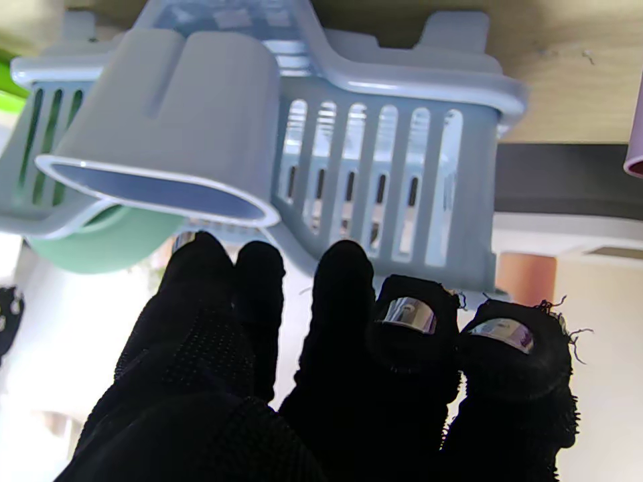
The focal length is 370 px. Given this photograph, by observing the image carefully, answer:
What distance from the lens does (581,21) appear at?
0.249m

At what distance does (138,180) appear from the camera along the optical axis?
0.252 meters

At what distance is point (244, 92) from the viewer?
0.207m

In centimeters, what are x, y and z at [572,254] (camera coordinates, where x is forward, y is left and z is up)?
(49.6, -32.6, -1.8)

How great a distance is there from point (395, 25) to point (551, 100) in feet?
0.632

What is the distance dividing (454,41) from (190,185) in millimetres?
200

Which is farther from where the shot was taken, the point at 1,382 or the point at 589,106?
the point at 1,382

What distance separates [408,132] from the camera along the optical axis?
9.47 inches

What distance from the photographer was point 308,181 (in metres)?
0.245

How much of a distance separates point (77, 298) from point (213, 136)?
0.986 m

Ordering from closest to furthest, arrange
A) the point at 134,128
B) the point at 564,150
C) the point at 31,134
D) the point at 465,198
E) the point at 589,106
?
the point at 134,128 < the point at 465,198 < the point at 31,134 < the point at 589,106 < the point at 564,150

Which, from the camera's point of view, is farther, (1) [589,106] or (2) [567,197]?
(2) [567,197]

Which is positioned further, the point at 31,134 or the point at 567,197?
the point at 567,197

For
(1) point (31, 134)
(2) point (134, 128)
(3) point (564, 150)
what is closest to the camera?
(2) point (134, 128)

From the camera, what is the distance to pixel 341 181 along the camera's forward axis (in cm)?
24.2

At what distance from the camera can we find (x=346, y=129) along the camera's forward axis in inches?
9.69

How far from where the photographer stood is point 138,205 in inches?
9.82

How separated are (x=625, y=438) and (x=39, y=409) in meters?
1.292

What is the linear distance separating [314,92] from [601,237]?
17.12 inches

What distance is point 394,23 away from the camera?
275mm

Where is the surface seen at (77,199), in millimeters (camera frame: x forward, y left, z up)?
(265, 183, 31)

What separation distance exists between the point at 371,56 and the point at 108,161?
0.171m

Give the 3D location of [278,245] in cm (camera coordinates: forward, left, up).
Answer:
(23.7, 2.8, -0.3)
